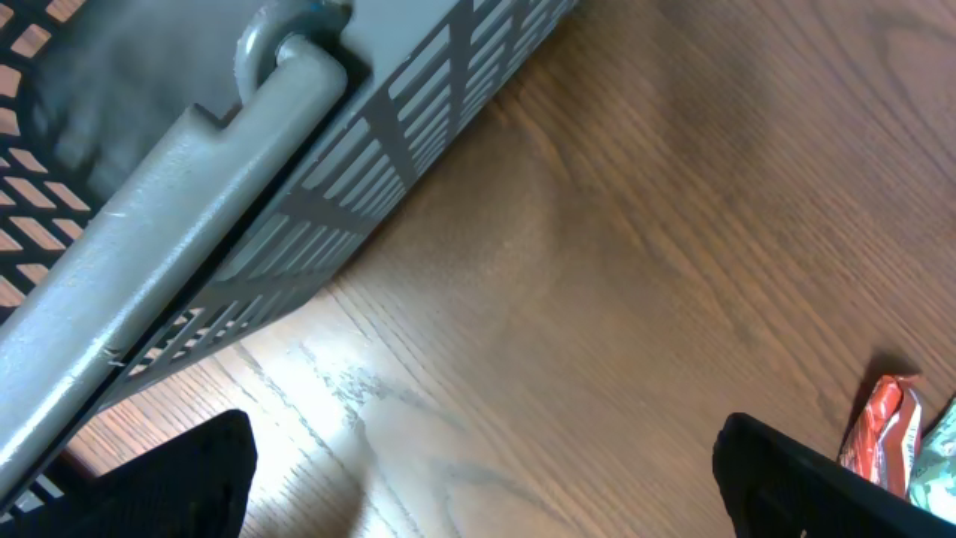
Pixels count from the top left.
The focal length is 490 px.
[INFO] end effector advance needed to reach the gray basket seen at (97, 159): 10.0 inches
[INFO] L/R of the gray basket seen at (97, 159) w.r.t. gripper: Left
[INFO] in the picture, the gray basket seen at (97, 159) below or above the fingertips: Above
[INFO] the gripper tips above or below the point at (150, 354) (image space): Below
